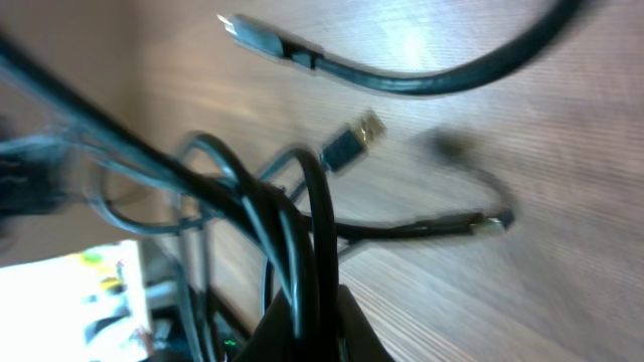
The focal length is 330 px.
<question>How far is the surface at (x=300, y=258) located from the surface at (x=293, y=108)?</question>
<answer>approx 287 millimetres</answer>
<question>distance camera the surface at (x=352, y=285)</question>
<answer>Looks like 324 millimetres.</answer>
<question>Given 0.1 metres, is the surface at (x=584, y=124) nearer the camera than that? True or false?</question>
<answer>false</answer>
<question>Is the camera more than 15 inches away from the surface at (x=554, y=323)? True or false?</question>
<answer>false</answer>
